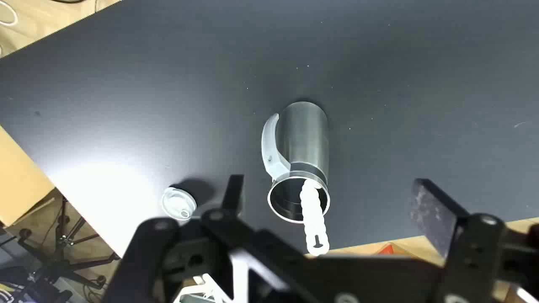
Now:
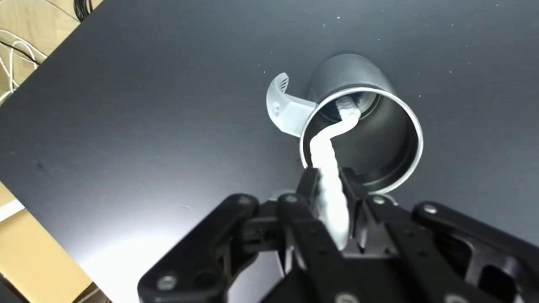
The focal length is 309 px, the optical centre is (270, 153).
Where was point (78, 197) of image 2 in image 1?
[71, 144]
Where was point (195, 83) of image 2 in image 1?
[191, 83]
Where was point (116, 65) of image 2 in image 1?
[124, 53]
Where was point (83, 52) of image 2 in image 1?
[95, 35]
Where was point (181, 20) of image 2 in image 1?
[189, 35]
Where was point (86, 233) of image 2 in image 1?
[74, 172]
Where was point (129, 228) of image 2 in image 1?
[114, 174]
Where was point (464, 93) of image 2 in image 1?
[377, 134]
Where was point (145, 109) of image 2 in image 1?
[145, 91]
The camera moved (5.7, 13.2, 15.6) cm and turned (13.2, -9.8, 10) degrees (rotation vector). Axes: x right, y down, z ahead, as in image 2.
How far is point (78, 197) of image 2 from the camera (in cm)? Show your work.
Same point in image 1: (71, 144)
Lens distortion: small
Corrected for the turn = (71, 144) rotated by (-13.2, 9.8, -10) degrees = (141, 242)
Shift in x = 141 - 78 = 63 px
Pixels from centre = 141 - 270 = -129 px
Depth = (focal length * move right - pixels from centre * move ahead) / shift = (309 * 5.7 - (-129) * 15.6) / 63 = (1761.3 - (-2012.4)) / 63 = 3773.7 / 63 = 59.9 cm
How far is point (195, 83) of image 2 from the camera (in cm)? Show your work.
Same point in image 1: (191, 83)
Lens distortion: small
Corrected for the turn = (191, 83) rotated by (-13.2, 9.8, -10) degrees = (242, 166)
Shift in y = 166 - 83 = 83 px
Pixels from centre = 166 - 153 = 13 px
Depth = (focal length * move down - pixels from centre * move ahead) / shift = (309 * 13.2 - 13 * 15.6) / 83 = (4078.8 - 202.8) / 83 = 3876 / 83 = 46.7 cm
